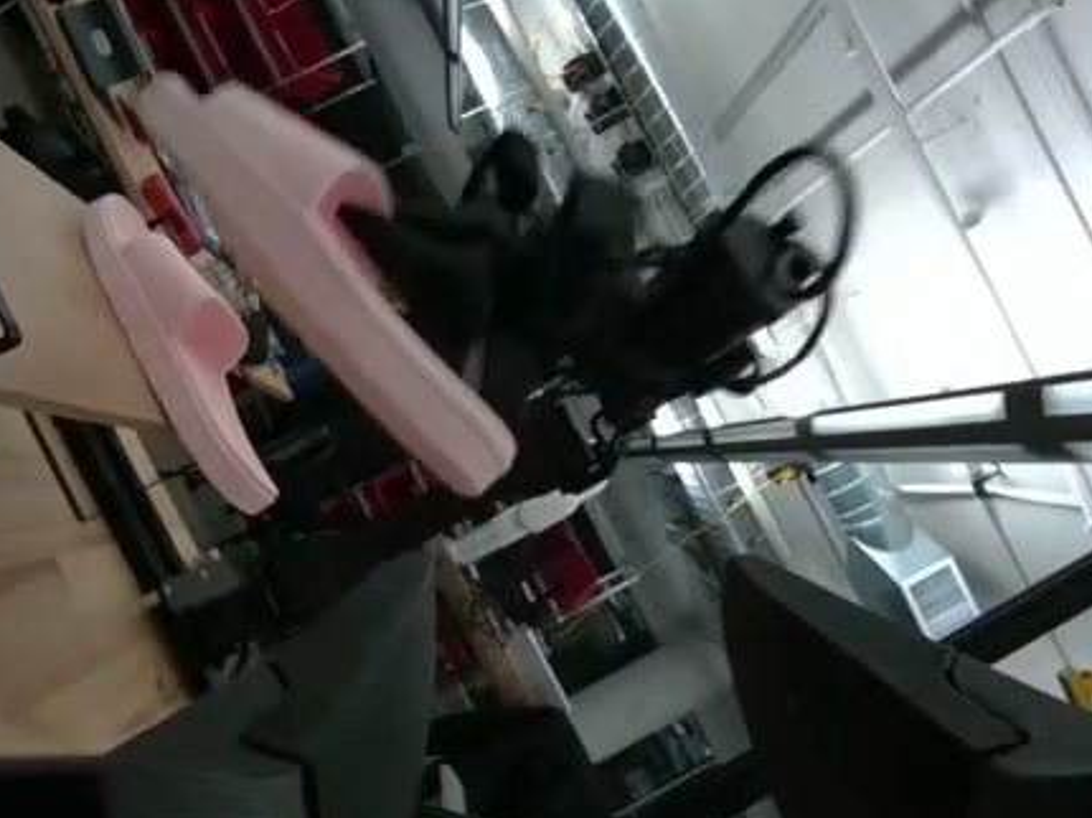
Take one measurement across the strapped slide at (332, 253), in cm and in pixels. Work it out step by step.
Real size: about 20.3 cm
Edges: (222, 87), (487, 487)
Size in the image = sqrt((487 - 222)^2 + (487 - 87)^2) = 480 px
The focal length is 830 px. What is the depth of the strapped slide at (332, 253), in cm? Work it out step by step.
Depth = focal length * real size / size in the image = 830 * 20.3 / 480 = 35.1 cm
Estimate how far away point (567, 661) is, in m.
4.832
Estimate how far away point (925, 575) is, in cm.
381.5
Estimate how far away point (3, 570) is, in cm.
55.0
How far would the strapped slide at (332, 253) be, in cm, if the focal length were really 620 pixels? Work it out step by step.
Depth = focal length * real size / size in the image = 620 * 20.3 / 480 = 26.2 cm
